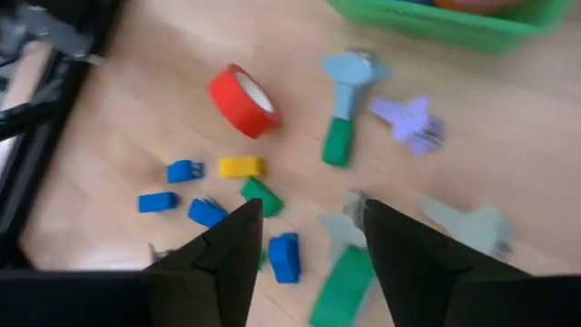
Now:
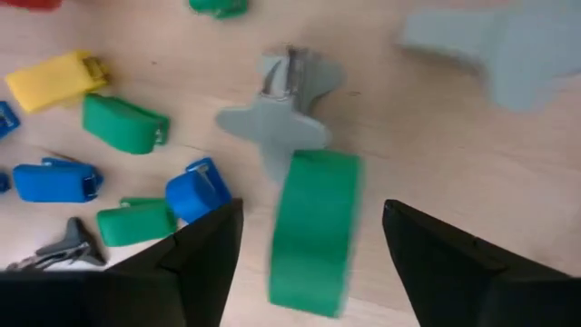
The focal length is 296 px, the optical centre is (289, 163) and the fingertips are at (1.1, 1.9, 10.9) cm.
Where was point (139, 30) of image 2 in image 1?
[290, 157]
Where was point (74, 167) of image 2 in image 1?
[220, 209]
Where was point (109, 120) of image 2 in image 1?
[254, 192]
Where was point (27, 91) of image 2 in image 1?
[226, 167]
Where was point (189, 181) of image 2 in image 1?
[284, 243]
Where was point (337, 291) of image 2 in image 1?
[349, 320]
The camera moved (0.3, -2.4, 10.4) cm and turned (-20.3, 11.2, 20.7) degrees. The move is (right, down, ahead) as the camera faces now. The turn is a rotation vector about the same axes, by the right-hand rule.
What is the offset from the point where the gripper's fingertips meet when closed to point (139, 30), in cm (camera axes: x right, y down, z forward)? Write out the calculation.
In image 1: (290, 157)
Lens distortion: small
With the camera's turn undone = (290, 157) rotated by (20.3, -11.2, -20.7) degrees = (207, 59)
Disparity in x = 207 - 139 = 68 px
Pixels from centre = 207 - 289 = -82 px
Depth = (focal length · move right - pixels from centre · move ahead) / disparity = (296 · 0.3 - (-82) · 10.4) / 68 = (88.8 - (-852.8)) / 68 = 941.6 / 68 = 13.8 cm
Right of the camera = (x - centre x) · depth / focal length = (139 - 289) · 13.8 / 296 = -7.0 cm
Down from the camera = (y - centre y) · depth / focal length = (30 - 163) · 13.8 / 296 = -6.2 cm
Offset = (right, down, depth) - fingertips = (-7.0, -6.2, 13.8) - (1.1, 1.9, 10.9) = (-8.1, -8.1, 2.9) cm
If I closed now, would that point be between the fingertips? no
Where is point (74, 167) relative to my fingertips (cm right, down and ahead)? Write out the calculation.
In image 1: (220, 209)
Lens distortion: small
With the camera's turn undone = (220, 209) rotated by (20.3, -11.2, -20.7) degrees = (160, 138)
Disparity in x = 160 - 74 = 86 px
Pixels from centre = 160 - 289 = -129 px
Depth = (focal length · move right - pixels from centre · move ahead) / disparity = (296 · 0.3 - (-129) · 10.4) / 86 = (88.8 - (-1341.6)) / 86 = 1430.4 / 86 = 16.6 cm
Right of the camera = (x - centre x) · depth / focal length = (74 - 289) · 16.6 / 296 = -12.1 cm
Down from the camera = (y - centre y) · depth / focal length = (167 - 163) · 16.6 / 296 = 0.2 cm
Offset = (right, down, depth) - fingertips = (-12.1, 0.2, 16.6) - (1.1, 1.9, 10.9) = (-13.2, -1.7, 5.7) cm
If I closed now, would that point be between the fingertips? no
